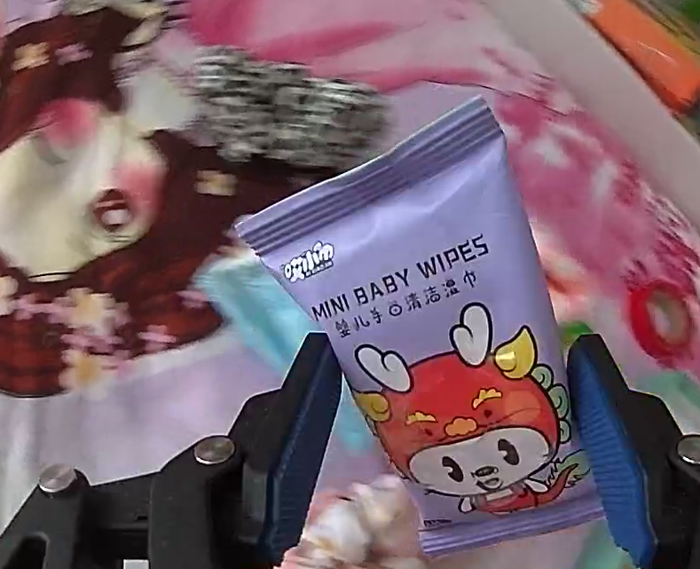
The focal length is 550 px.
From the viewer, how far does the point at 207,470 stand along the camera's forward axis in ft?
0.26

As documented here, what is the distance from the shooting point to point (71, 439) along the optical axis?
0.573 ft

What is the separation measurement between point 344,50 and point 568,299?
17.9 cm

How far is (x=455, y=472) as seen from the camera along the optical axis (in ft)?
0.38

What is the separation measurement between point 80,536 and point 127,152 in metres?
0.18

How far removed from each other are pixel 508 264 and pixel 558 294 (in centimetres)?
13.9

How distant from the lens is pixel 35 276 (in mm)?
185

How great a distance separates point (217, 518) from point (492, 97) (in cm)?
31.3

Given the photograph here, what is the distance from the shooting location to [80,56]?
0.21 metres

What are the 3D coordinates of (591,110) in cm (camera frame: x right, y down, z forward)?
(19.2, -13.8, 39.0)

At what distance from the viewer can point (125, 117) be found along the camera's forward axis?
0.22m

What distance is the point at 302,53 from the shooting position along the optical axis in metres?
0.27

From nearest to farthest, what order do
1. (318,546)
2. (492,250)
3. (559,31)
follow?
1. (492,250)
2. (318,546)
3. (559,31)

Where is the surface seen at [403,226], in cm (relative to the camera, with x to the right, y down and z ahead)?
(1.0, -1.1, 10.0)

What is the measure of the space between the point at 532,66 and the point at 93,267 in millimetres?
326

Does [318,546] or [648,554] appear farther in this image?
[318,546]

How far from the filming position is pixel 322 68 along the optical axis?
272 mm

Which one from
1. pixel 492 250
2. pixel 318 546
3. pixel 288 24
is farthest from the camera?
pixel 288 24

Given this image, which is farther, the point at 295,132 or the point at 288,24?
the point at 288,24

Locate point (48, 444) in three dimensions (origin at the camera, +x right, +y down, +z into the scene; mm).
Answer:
(-110, 60, 170)

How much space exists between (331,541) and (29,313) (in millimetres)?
136

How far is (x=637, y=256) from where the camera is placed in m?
0.34

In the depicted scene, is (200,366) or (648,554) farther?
(200,366)
